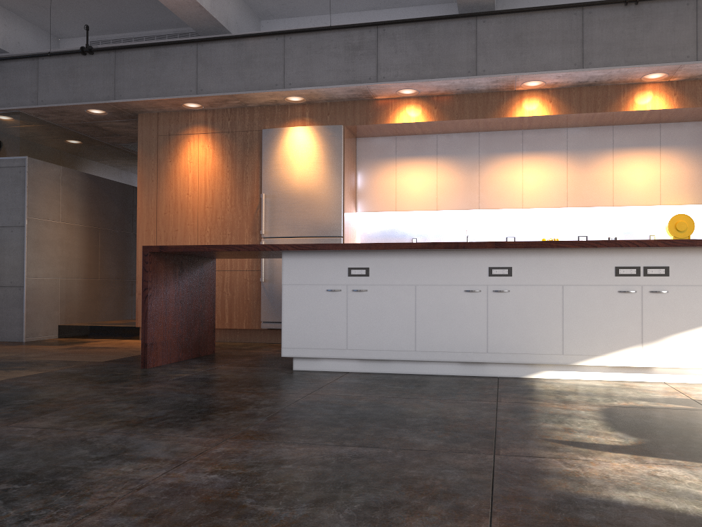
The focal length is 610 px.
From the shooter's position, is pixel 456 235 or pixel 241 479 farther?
pixel 456 235

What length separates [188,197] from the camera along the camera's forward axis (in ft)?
23.4

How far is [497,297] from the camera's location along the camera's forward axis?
432 cm

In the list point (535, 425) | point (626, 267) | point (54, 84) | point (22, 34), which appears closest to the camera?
point (535, 425)

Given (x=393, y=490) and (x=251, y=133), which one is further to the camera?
(x=251, y=133)

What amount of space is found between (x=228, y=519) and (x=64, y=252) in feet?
23.0

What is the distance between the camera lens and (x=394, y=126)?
679cm

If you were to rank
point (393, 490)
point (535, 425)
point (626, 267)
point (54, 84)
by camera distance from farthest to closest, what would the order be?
point (54, 84), point (626, 267), point (535, 425), point (393, 490)

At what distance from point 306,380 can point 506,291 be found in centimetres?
153

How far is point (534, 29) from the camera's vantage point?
232 inches

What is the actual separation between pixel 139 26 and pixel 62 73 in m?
1.33

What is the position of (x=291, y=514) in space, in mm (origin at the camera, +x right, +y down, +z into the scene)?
(-239, 668, 1709)

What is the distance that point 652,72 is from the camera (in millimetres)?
5837

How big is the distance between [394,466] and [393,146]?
5.51m

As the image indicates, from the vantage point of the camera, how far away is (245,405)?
3.29 m

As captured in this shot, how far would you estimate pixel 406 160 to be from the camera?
7167 mm

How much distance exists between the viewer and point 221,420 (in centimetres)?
291

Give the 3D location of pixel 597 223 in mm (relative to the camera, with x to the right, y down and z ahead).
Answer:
(2523, -611, 6945)

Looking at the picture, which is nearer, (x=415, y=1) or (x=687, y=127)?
(x=687, y=127)

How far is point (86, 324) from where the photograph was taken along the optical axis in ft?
25.3

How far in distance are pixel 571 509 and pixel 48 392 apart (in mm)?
3164

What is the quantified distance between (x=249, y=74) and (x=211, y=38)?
21.7 inches

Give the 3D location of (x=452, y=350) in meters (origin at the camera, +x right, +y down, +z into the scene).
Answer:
(0.54, 0.53, 4.38)
